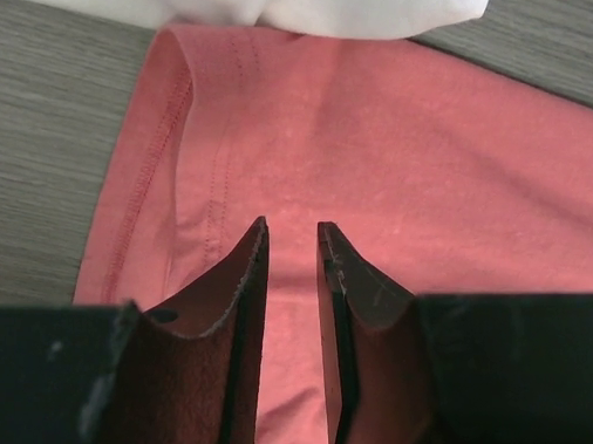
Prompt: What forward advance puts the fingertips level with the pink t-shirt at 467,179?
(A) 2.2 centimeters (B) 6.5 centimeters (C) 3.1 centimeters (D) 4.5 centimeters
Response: D

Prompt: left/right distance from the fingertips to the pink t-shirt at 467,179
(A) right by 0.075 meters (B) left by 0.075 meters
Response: A

